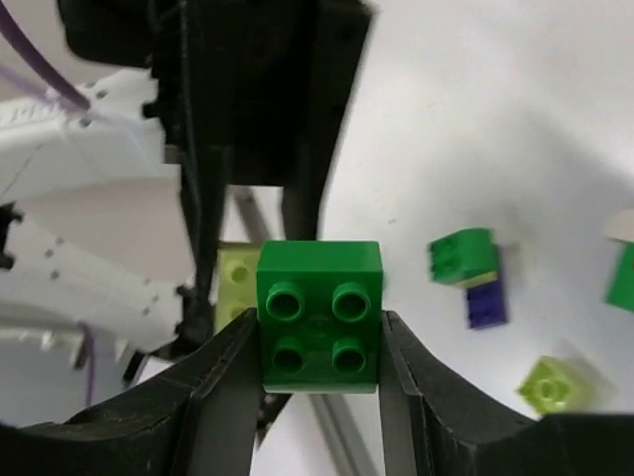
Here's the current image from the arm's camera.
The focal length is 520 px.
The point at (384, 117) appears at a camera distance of 57.0 centimetres.
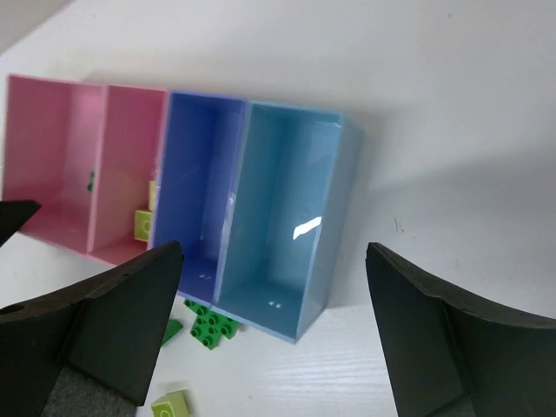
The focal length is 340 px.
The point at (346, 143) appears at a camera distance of 25.6 centimetres.
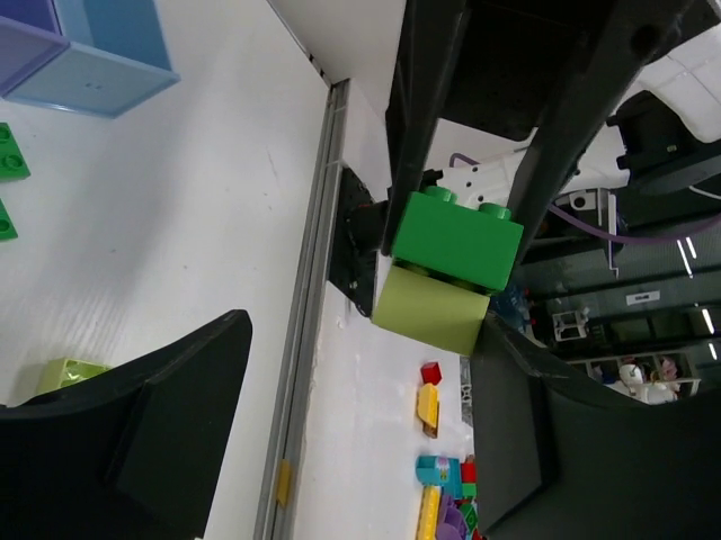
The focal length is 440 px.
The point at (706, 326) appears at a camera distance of 399.9 centimetres.
